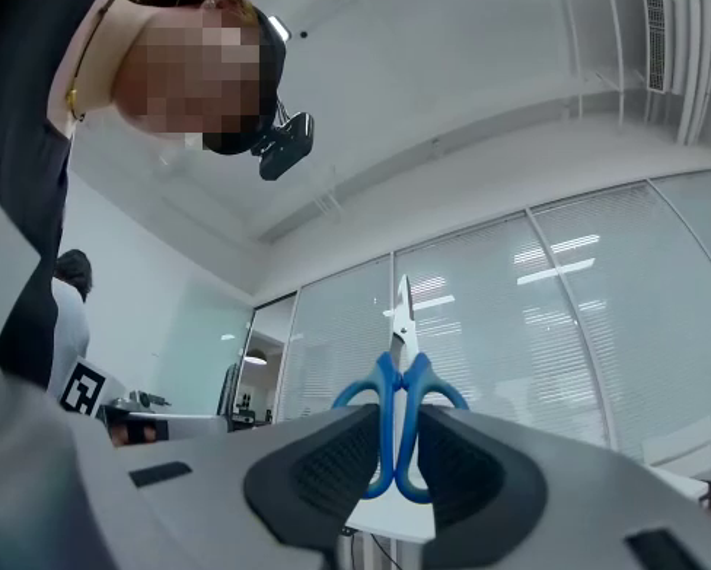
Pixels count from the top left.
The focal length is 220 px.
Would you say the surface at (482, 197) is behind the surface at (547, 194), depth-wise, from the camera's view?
Yes
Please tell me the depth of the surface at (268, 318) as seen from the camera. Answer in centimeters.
The depth is 255.6 cm.
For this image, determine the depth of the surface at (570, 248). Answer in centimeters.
The surface at (570, 248) sits about 89.5 cm away.
